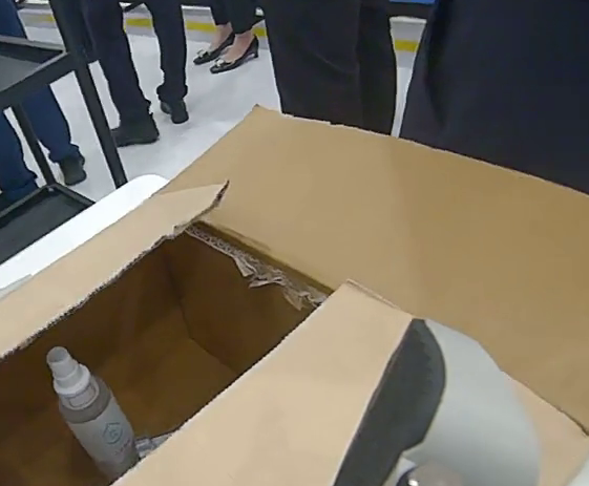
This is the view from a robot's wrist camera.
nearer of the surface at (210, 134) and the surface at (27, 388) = The surface at (27, 388)
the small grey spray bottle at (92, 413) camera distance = 29.2 cm
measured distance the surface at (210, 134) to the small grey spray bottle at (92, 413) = 170.3 cm
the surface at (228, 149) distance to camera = 38.9 cm
